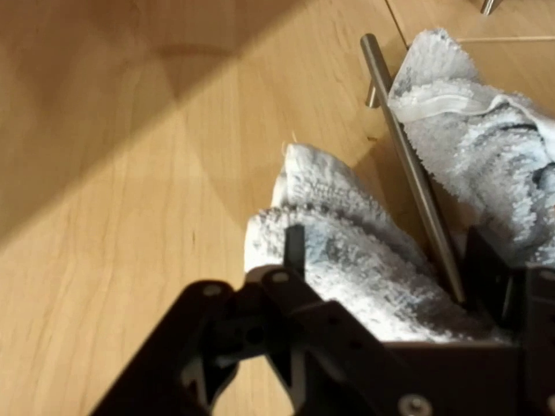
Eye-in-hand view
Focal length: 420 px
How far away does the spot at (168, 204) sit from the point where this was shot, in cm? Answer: 24 cm.
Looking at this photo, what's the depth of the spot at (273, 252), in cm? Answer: 17 cm.
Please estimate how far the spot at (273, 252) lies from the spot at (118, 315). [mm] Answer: 87 mm.
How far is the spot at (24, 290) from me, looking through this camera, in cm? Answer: 21 cm.
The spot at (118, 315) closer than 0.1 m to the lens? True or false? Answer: False.
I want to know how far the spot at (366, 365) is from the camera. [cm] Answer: 8 cm.
